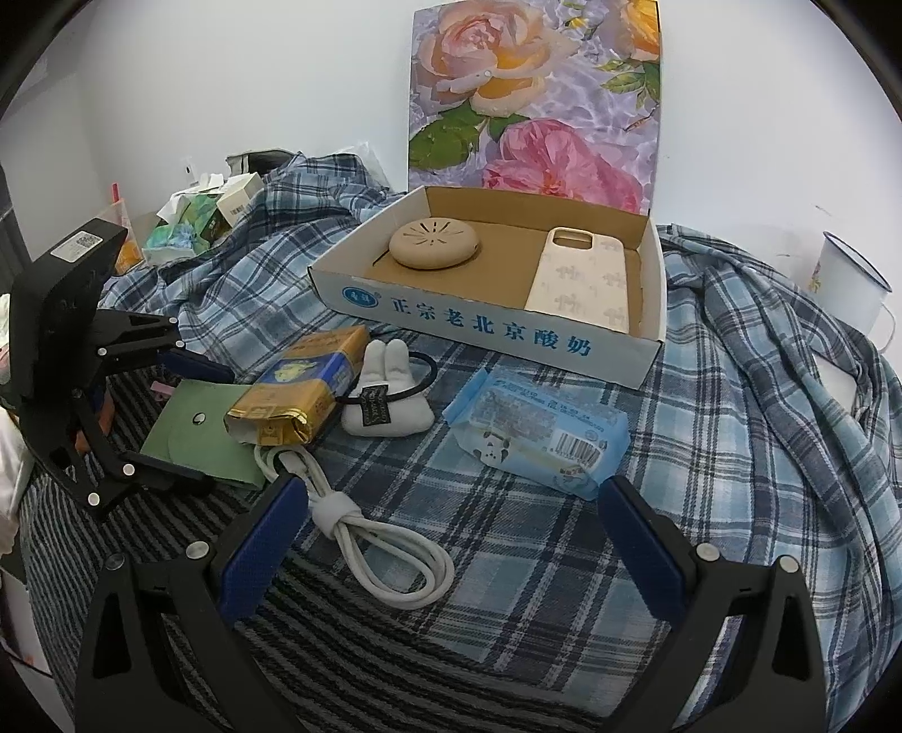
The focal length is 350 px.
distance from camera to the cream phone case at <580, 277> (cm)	24
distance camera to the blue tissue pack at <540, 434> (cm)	14
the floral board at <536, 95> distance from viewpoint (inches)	11
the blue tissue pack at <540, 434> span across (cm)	4
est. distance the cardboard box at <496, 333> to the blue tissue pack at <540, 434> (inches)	3
